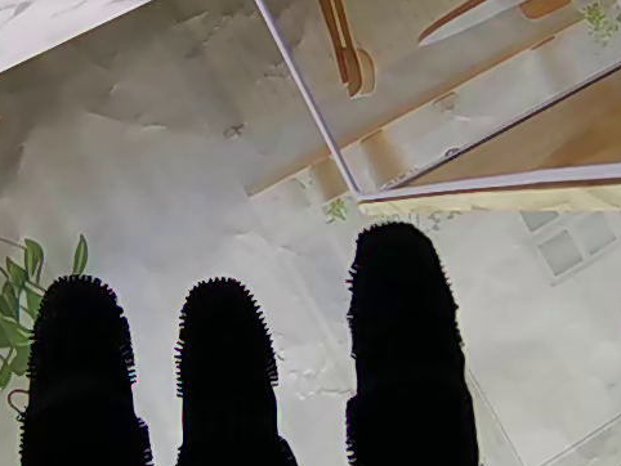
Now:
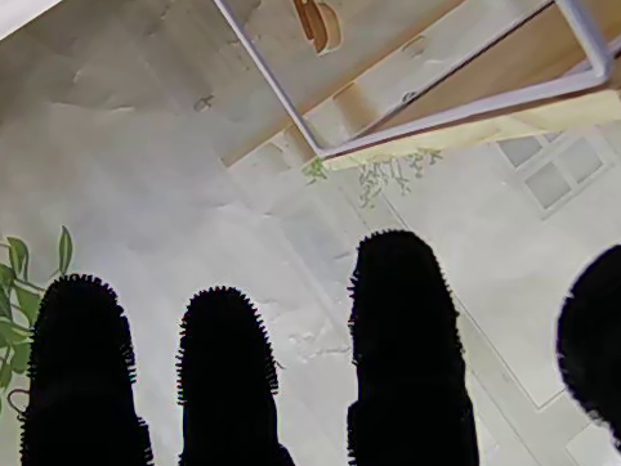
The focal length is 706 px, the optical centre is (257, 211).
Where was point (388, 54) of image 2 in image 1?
[418, 106]
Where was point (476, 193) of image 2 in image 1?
[489, 252]
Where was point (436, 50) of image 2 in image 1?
[465, 108]
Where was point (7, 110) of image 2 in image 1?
[40, 113]
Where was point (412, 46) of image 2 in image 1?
[443, 102]
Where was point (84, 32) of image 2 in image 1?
[126, 48]
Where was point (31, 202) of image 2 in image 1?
[53, 207]
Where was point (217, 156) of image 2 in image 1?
[240, 184]
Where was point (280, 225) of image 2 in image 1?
[294, 260]
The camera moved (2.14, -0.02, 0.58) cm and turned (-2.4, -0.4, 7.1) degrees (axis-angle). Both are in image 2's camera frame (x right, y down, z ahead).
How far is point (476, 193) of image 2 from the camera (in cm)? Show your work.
Same point in image 1: (489, 252)
Lens distortion: small
Corrected for the turn = (489, 252) rotated by (2.4, 0.4, -7.1) degrees = (496, 193)
Shift in x = 496 - 476 = 20 px
Pixels from centre = 496 - 257 = 239 px
Depth = (focal length · move right - pixels from centre · move ahead) / shift = (706 · 2.14 - 239 · 0.58) / 20 = (1510.84 - 138.62) / 20 = 1372.22 / 20 = 68.6 cm
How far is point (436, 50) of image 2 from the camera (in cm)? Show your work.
Same point in image 1: (465, 108)
Lens distortion: small
Corrected for the turn = (465, 108) rotated by (2.4, 0.4, -7.1) degrees = (456, 52)
Shift in x = 456 - 436 = 20 px
Pixels from centre = 456 - 257 = 199 px
Depth = (focal length · move right - pixels from centre · move ahead) / shift = (706 · 2.14 - 199 · 0.58) / 20 = (1510.84 - 115.42) / 20 = 1395.42 / 20 = 69.8 cm
